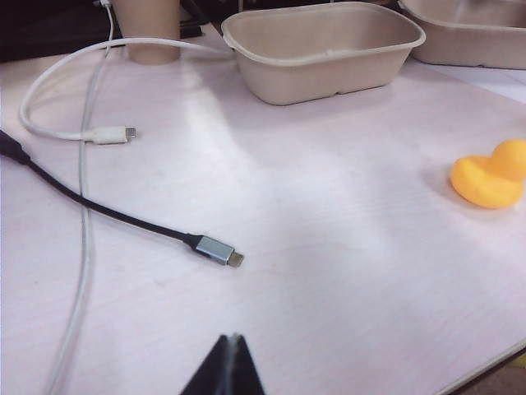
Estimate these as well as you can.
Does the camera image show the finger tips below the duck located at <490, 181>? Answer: yes
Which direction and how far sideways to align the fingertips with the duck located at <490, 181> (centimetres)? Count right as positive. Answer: 15.3
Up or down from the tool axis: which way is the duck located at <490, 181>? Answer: down
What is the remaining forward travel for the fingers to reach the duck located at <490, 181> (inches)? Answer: 6.3
